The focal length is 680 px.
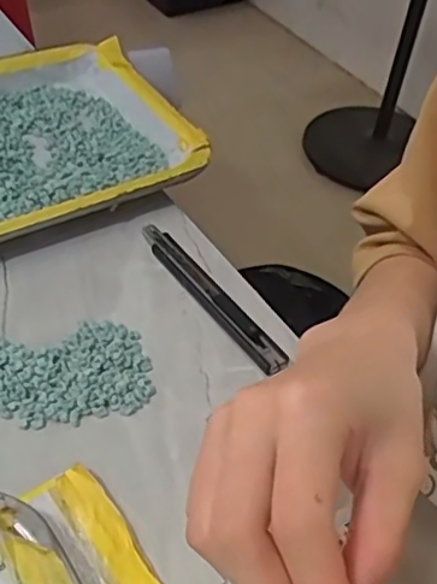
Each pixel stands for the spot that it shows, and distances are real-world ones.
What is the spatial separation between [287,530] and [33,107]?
1.455 feet

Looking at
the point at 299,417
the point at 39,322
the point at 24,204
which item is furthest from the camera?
the point at 24,204

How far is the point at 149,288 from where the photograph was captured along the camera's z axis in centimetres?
41.1

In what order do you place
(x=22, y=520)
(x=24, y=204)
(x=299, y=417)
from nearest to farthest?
(x=299, y=417) → (x=22, y=520) → (x=24, y=204)

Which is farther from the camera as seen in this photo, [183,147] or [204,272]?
[183,147]

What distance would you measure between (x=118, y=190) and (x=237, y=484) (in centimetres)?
28.1

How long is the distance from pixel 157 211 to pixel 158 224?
0.63 inches

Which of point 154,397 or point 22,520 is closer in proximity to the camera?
point 22,520

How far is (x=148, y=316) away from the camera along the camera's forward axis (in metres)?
0.392

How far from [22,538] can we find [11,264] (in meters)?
0.202

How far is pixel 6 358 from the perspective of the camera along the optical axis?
0.354m

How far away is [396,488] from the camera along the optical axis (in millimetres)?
216

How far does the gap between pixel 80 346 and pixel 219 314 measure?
8.1cm

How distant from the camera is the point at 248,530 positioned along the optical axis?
19.7 centimetres

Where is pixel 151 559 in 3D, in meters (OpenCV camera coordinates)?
(-0.030, 0.117, 0.284)

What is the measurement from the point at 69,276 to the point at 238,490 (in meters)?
0.246

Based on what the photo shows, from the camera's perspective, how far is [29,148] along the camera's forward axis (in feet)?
1.658

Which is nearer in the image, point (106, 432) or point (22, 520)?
point (22, 520)

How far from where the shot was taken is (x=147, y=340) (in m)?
0.379

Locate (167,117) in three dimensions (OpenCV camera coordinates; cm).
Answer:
(-3.8, -12.5, 52.3)

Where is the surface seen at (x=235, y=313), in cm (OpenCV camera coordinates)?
(0.9, 1.3, 38.7)

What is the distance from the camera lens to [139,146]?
20.26 inches

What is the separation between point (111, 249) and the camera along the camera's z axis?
0.437m
